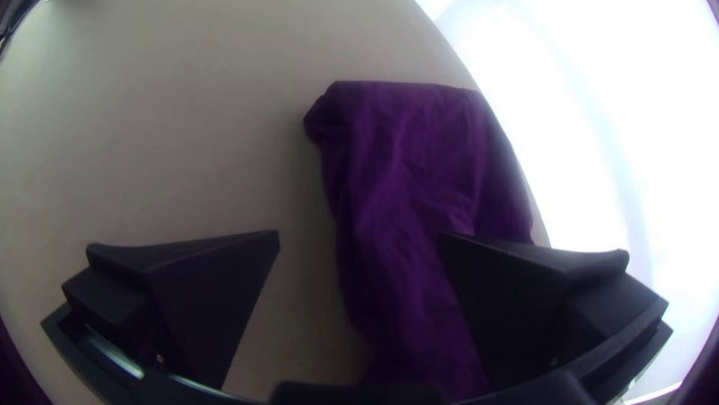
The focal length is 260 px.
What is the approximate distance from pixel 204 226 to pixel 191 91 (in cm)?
10.1

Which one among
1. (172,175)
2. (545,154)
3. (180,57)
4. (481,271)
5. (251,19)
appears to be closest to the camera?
(481,271)

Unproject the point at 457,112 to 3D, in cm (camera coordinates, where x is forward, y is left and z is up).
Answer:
(18.3, -7.4, 4.6)

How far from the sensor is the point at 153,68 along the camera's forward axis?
142 millimetres

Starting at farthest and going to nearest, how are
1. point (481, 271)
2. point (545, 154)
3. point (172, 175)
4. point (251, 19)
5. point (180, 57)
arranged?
1. point (545, 154)
2. point (251, 19)
3. point (180, 57)
4. point (172, 175)
5. point (481, 271)

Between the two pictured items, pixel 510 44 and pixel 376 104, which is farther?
pixel 510 44

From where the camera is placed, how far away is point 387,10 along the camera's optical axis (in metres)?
0.367

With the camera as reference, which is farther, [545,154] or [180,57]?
[545,154]

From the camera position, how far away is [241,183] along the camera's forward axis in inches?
5.89

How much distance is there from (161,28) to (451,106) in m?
0.268

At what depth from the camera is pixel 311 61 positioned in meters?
0.224

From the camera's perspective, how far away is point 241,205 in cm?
14.4

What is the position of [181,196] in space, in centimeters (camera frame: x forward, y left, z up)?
(12.6, 10.7, -1.4)

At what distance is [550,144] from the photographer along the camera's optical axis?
18.63 inches

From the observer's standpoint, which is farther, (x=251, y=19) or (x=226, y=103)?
(x=251, y=19)

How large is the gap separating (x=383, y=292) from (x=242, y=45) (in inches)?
8.71

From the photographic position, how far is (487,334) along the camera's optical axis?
0.061m

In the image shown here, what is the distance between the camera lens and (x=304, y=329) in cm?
12.9

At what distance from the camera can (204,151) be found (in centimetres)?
14.4

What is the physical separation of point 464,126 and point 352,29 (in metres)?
0.196

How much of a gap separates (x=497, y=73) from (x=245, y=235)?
0.681m

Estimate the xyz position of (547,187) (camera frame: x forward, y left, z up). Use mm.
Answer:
(488, -438, -37)
